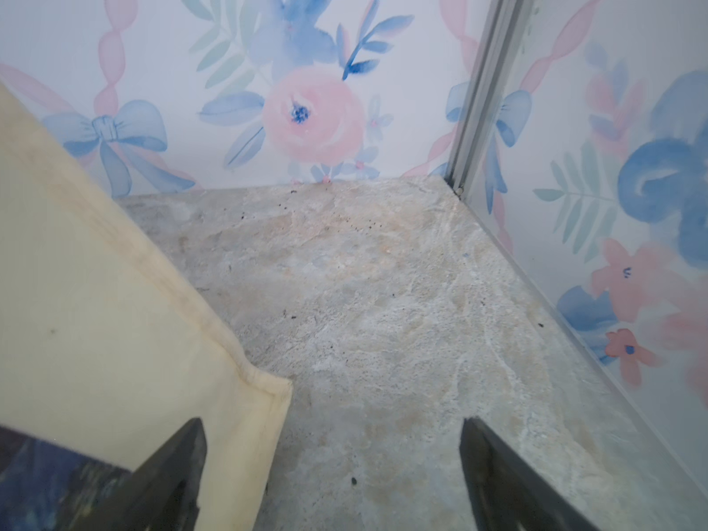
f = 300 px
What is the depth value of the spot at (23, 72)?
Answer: ~12 in
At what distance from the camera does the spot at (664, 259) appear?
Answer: ~10 in
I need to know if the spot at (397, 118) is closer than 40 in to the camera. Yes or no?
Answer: yes
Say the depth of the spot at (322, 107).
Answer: ~16 in
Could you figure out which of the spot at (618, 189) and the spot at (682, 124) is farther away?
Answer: the spot at (618, 189)
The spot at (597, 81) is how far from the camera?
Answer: ~11 in
